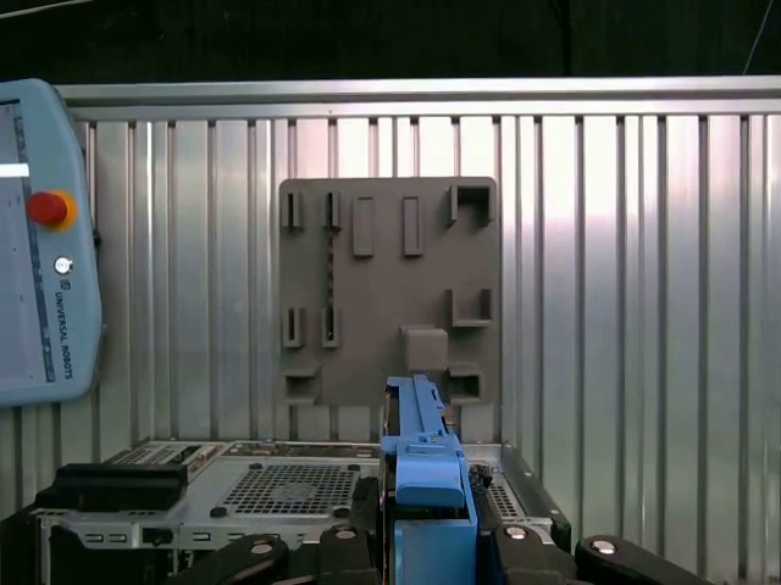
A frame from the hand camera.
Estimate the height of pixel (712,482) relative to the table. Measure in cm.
0.0 cm
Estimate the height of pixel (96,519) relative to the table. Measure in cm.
16.7 cm
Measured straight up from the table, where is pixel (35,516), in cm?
16.4 cm
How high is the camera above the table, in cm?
46.7 cm
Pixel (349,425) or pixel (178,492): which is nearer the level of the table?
Pixel (349,425)
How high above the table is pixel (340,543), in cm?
36.4 cm
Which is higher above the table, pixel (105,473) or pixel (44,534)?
Pixel (44,534)
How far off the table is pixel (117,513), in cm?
15.8 cm
